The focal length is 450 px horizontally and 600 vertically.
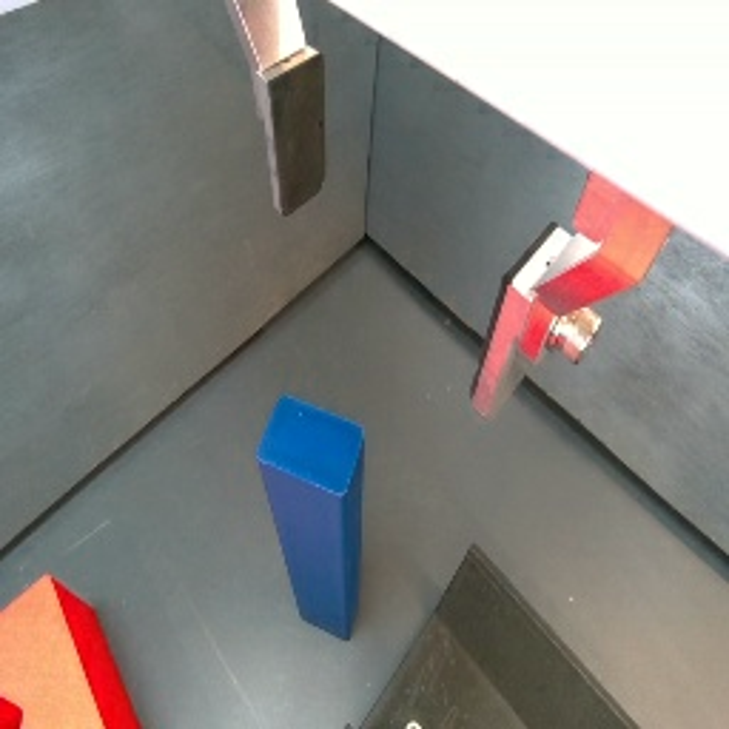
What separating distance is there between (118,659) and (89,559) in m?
0.054

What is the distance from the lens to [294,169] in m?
0.138

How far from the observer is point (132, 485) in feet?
1.001

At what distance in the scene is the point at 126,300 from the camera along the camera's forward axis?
0.308m

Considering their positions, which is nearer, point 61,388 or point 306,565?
point 306,565

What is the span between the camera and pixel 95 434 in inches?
11.86

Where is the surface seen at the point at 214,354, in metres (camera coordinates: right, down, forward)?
(-0.108, -0.008, 0.341)

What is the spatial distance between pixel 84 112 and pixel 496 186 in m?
0.294

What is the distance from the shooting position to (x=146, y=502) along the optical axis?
0.300 metres

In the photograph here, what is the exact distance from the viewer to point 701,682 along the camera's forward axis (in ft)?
0.828

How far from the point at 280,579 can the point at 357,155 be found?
0.895 feet

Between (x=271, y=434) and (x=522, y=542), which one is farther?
(x=522, y=542)

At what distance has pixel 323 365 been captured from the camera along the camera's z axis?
35.4 cm

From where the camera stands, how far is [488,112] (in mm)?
345

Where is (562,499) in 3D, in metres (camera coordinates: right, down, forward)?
(0.141, 0.067, 0.302)

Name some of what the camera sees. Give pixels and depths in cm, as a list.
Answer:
- board (58, 662): 21.0 cm

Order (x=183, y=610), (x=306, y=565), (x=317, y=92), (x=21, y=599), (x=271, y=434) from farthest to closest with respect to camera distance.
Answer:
(x=183, y=610) > (x=21, y=599) > (x=306, y=565) > (x=271, y=434) > (x=317, y=92)

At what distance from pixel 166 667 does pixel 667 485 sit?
32.4 cm
